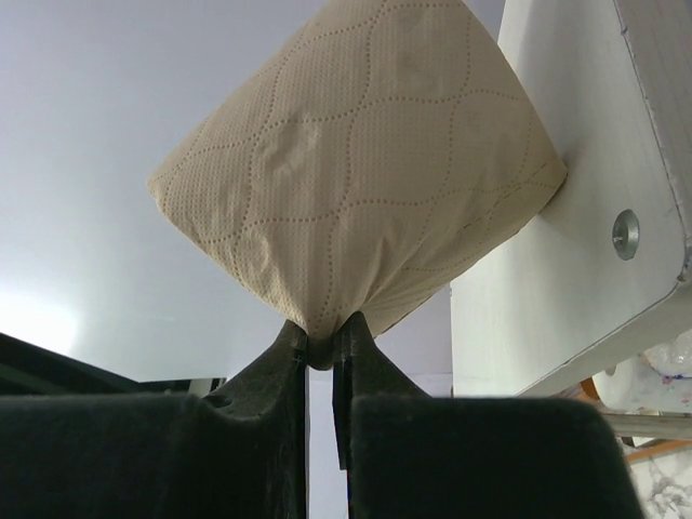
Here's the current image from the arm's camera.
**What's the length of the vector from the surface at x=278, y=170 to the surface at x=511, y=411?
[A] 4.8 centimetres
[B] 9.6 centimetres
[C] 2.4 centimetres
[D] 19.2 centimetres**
[B]

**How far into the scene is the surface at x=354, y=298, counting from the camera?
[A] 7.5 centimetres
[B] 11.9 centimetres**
[B]

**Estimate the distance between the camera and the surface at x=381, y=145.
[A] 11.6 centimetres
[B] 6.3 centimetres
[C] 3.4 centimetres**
[A]

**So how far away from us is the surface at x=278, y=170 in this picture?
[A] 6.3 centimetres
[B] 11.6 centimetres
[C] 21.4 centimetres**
[B]

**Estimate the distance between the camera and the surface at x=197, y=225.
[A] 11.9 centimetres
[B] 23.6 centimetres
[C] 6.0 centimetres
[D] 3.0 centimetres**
[A]

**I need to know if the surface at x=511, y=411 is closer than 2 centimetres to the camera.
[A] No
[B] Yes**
[A]

